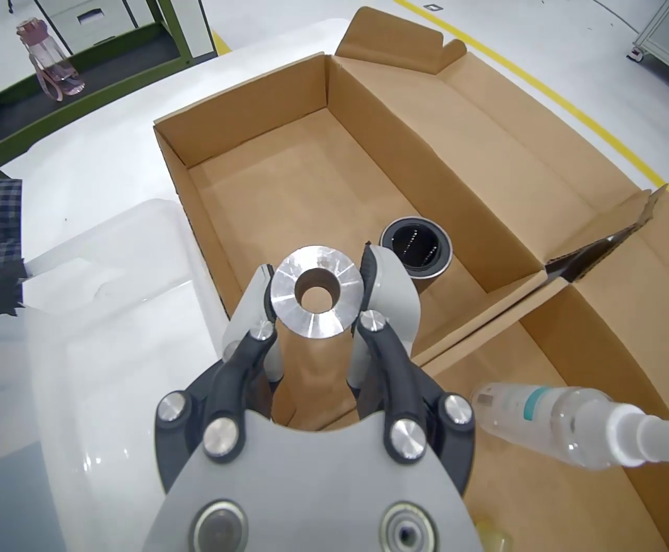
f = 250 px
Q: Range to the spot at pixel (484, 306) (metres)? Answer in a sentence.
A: The spot at pixel (484, 306) lies at roughly 0.174 metres from the camera.
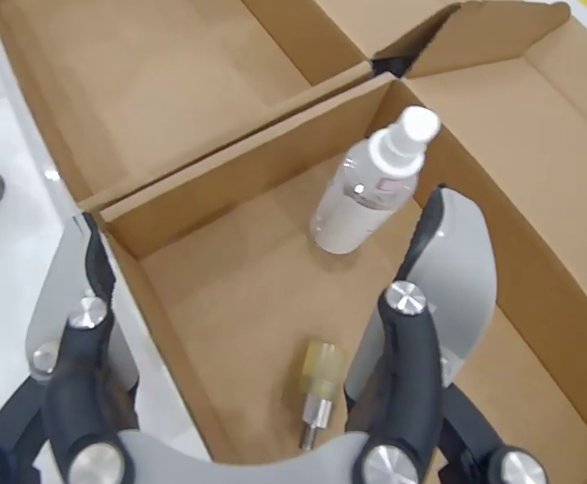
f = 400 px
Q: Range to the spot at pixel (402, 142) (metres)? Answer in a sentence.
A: The spot at pixel (402, 142) lies at roughly 0.167 metres from the camera.
